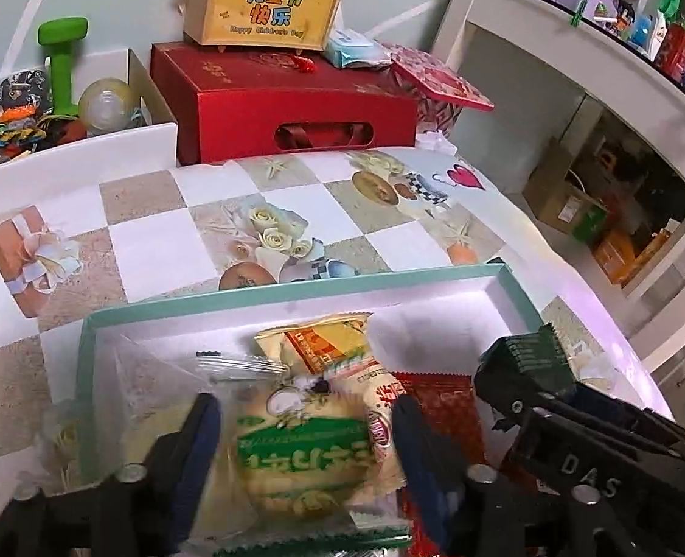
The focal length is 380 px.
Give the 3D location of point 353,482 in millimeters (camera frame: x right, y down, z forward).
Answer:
(5, 69, 114)

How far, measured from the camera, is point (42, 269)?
184mm

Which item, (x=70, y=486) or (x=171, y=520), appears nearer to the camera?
(x=171, y=520)

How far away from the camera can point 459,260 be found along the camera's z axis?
0.315 m

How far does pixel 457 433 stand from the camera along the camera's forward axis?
0.628 ft

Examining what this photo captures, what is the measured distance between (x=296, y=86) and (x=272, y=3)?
0.544ft

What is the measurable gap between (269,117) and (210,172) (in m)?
0.134

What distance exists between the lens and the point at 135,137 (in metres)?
0.262

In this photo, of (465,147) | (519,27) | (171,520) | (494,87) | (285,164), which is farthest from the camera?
(465,147)

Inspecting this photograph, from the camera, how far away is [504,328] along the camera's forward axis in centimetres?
27.5

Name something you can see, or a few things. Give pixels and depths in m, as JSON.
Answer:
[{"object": "red gift box", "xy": [280, 112], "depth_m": 0.391}]

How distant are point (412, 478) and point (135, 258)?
0.213 m

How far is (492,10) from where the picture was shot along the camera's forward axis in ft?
1.767

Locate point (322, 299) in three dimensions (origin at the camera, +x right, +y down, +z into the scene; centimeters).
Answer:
(-1.2, 1.3, 22.0)

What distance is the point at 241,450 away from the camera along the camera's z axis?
112 mm

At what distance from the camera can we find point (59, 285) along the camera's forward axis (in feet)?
0.608

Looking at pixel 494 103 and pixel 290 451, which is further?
pixel 494 103

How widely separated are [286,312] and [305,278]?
0.047m
